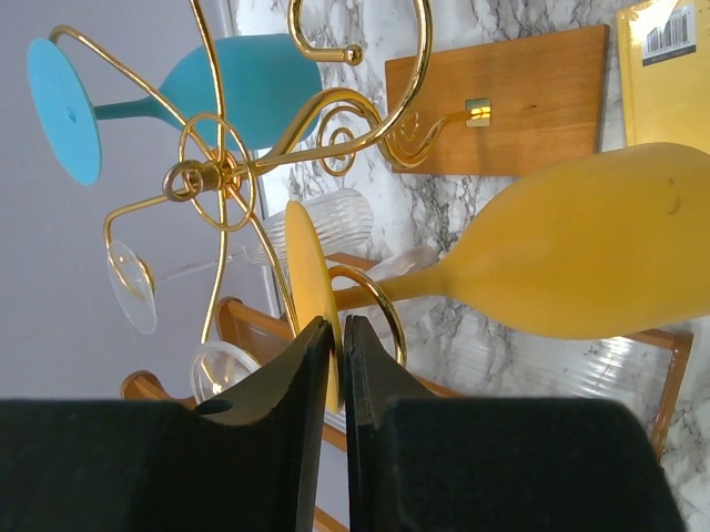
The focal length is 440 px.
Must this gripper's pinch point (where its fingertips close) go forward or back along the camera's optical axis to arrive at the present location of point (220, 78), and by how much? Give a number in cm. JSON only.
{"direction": "forward", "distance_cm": 3.7}

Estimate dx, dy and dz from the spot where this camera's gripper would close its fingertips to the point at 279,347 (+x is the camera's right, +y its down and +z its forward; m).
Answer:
(-0.096, 0.079, 0.411)

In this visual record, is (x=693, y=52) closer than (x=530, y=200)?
No

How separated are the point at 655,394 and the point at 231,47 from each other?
1.572 feet

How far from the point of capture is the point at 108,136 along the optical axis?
0.55 meters

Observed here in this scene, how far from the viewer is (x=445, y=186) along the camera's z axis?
0.49 meters

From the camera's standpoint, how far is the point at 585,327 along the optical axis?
6.16 inches

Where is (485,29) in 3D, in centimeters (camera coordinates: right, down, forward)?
(11.9, -23.0, 40.8)

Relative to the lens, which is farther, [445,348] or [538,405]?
[445,348]

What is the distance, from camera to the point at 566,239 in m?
0.15

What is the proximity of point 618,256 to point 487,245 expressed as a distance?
43 millimetres

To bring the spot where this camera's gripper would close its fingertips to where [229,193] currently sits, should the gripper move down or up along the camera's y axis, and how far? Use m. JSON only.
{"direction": "up", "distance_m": 0.057}

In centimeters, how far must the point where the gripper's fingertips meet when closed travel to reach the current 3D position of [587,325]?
9.0

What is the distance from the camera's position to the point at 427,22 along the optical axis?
11.6 cm

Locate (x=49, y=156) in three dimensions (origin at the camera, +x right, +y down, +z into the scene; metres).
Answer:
(-0.365, -0.135, 0.506)

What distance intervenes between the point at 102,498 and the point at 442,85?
462 mm

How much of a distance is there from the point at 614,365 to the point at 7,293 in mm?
668

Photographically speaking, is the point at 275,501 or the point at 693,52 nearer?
the point at 275,501

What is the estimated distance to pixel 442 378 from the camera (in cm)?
58.7

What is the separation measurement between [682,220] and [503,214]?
5.8cm

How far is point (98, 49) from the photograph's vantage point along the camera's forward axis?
0.708ft

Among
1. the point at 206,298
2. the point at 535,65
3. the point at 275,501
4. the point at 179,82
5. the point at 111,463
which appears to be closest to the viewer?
the point at 111,463

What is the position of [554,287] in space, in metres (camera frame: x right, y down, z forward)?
(0.068, 0.005, 0.151)

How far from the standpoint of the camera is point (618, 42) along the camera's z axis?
0.34m

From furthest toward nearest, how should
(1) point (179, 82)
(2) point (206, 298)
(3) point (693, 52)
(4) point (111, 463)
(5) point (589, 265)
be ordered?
1. (2) point (206, 298)
2. (3) point (693, 52)
3. (1) point (179, 82)
4. (5) point (589, 265)
5. (4) point (111, 463)

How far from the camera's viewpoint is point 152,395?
474 mm

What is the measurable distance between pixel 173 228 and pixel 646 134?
0.58 m
